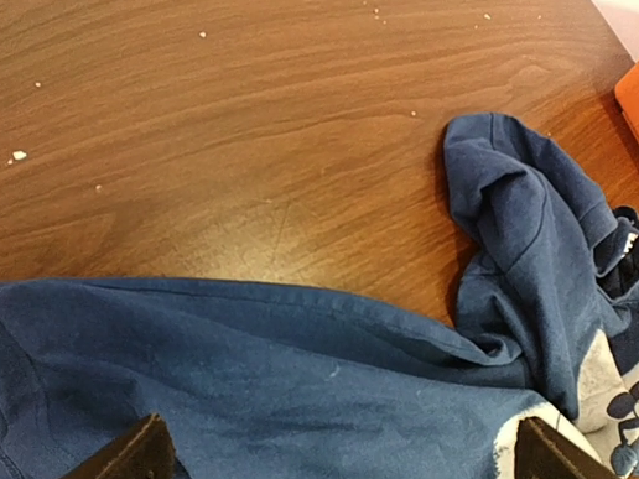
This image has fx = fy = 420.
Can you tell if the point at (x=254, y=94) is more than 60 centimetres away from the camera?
no
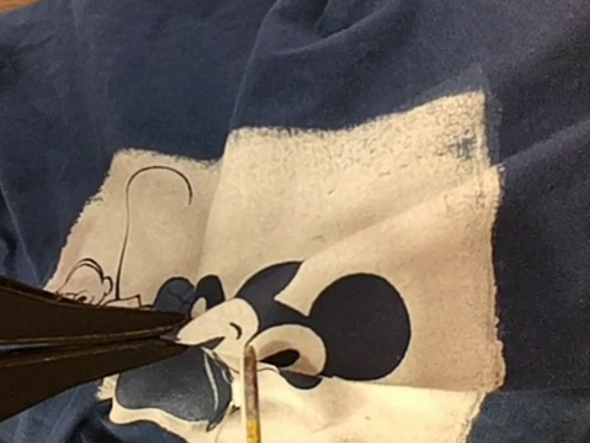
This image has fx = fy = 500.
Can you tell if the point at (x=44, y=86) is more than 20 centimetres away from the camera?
yes
